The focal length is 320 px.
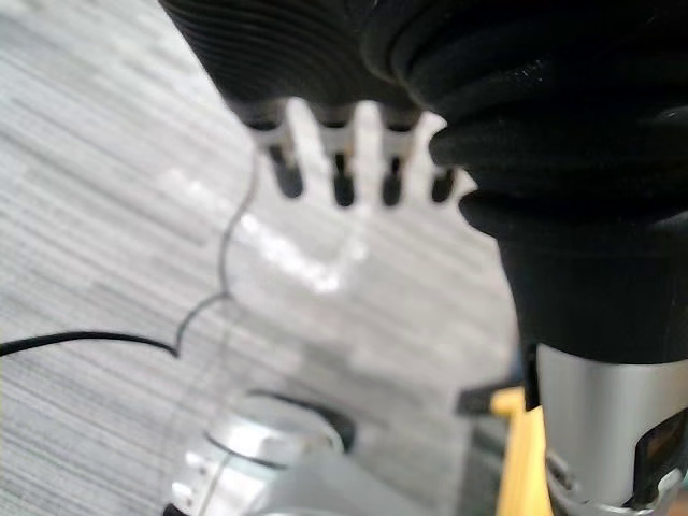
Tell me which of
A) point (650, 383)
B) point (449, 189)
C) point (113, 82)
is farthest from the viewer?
point (113, 82)

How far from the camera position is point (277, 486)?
17.8 cm

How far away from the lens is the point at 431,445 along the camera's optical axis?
21.02 inches

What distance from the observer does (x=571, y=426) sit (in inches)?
2.63

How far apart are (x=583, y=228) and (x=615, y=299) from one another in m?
0.01

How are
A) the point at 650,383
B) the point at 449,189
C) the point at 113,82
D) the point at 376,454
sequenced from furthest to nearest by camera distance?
the point at 113,82 > the point at 376,454 > the point at 449,189 > the point at 650,383

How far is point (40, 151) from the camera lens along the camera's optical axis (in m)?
0.53

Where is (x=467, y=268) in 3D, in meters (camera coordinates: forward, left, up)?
(0.719, -0.250, -0.002)

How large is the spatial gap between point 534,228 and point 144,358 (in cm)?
54.4

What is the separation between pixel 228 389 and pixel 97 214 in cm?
35.1

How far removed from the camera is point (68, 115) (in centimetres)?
56.5

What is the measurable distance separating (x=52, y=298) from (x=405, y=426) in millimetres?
562

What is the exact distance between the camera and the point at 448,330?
63.3cm

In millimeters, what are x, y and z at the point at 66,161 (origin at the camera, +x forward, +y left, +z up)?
(534, 478, 174)

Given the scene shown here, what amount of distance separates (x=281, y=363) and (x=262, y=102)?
473mm

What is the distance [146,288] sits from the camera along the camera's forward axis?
501mm

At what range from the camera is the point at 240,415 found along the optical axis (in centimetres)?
24.1

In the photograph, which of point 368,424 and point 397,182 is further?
point 368,424

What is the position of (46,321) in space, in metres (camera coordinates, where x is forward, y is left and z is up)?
(0.444, 0.424, -0.076)

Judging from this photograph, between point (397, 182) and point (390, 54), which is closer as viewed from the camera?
point (390, 54)

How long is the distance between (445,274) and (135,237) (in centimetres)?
57.7

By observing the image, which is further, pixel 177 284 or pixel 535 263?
pixel 177 284

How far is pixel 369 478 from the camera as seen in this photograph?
0.21 meters
